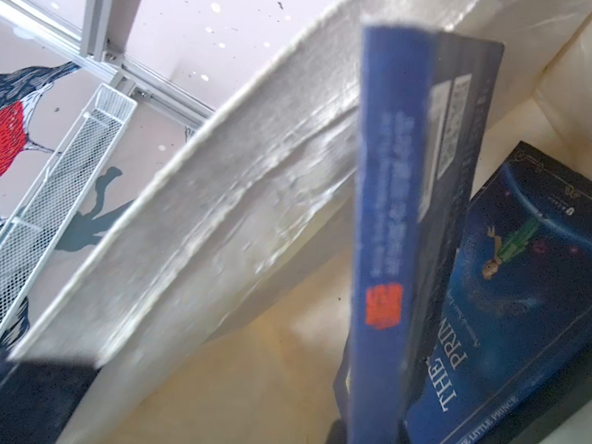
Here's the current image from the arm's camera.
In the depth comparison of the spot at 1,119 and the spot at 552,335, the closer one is the spot at 552,335.
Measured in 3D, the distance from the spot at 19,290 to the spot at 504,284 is 61.2 cm.
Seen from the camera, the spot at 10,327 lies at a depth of 57.9 cm.
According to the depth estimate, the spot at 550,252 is 22.2 cm from the camera.
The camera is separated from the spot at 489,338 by 23.4 cm.
